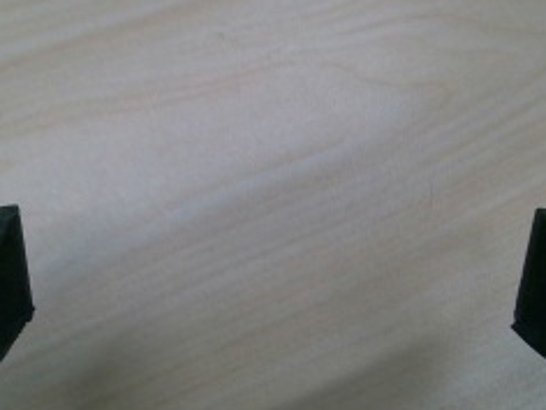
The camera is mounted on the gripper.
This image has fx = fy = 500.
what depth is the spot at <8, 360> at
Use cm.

I'd estimate 11cm.

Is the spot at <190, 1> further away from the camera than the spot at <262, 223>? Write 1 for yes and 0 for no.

1

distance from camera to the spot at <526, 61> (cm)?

The camera is 15cm from the spot at <526, 61>.

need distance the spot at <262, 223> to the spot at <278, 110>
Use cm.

My estimate is 3cm.

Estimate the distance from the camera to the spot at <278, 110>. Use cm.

14cm.

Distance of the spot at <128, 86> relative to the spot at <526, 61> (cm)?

Close to 11cm.

